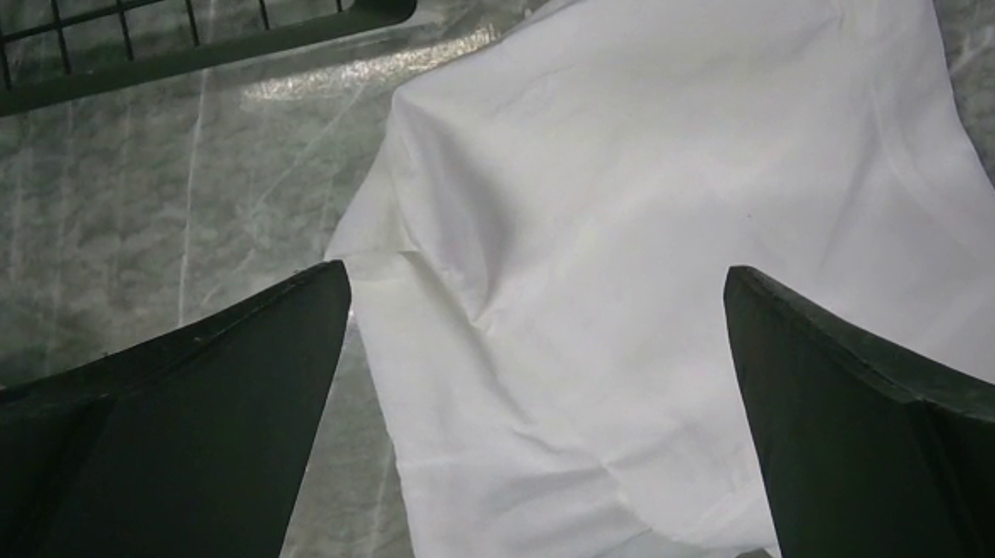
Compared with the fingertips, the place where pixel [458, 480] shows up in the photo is lower.
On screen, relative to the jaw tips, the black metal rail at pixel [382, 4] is higher.
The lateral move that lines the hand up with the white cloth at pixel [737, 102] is 7.3 centimetres to the right.
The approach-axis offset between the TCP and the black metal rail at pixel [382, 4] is 16.8 centimetres.
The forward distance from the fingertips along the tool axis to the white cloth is 11.0 centimetres.
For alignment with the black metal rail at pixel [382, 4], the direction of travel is left.
